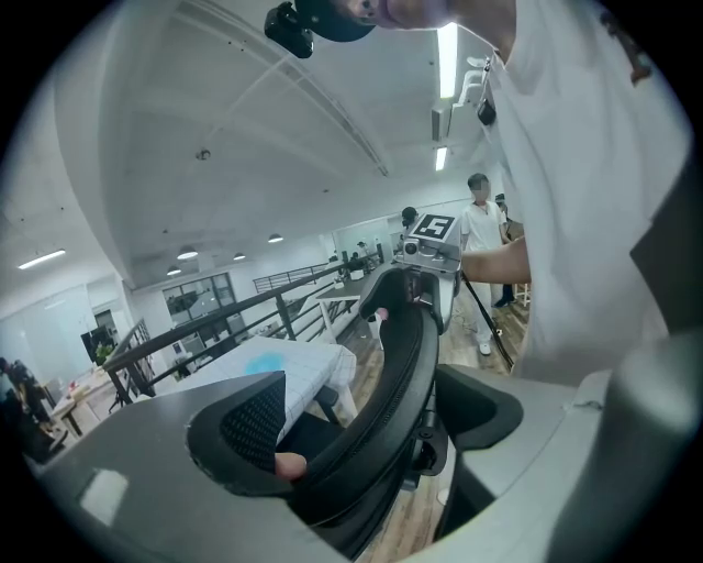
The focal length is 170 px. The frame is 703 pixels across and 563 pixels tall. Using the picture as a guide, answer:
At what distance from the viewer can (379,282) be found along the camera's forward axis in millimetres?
244

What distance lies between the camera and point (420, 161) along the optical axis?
3.725 meters

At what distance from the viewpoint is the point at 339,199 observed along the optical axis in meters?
5.038

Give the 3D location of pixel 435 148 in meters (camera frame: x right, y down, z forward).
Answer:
(1.916, -3.190, 3.114)

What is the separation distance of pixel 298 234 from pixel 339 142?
3.348m

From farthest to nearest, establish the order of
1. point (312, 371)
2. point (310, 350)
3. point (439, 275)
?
point (310, 350)
point (312, 371)
point (439, 275)

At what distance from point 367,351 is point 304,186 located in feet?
14.841

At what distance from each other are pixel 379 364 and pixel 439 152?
3.714 m

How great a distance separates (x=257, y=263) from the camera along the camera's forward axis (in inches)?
227.01

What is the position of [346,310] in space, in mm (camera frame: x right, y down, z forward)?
(-151, 502, 2965)

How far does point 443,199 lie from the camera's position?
422.3 cm

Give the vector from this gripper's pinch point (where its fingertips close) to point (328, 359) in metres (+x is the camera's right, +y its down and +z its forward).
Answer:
(-0.124, 0.287, 0.591)

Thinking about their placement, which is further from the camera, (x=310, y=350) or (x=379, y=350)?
(x=379, y=350)

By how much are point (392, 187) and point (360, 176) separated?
1.017 meters

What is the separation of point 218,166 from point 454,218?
388.8 cm

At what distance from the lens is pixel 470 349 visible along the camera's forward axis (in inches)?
55.84

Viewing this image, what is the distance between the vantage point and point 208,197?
2.868 meters

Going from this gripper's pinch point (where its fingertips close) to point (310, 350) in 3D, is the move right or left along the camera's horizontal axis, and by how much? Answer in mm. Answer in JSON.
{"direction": "left", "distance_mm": 236}

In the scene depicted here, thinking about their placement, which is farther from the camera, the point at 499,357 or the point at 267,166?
the point at 267,166

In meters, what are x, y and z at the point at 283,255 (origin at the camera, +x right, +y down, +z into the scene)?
(-2.512, -0.962, 5.598)

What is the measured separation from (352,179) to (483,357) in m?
5.137

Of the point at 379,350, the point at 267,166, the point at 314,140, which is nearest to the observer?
the point at 379,350

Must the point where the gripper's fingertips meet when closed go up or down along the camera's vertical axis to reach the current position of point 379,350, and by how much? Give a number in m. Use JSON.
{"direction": "down", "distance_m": 0.728}

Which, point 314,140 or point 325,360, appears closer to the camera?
point 325,360

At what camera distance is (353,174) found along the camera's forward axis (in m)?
4.155

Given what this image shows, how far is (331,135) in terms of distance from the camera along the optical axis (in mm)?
2418

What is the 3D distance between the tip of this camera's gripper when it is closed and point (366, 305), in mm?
130
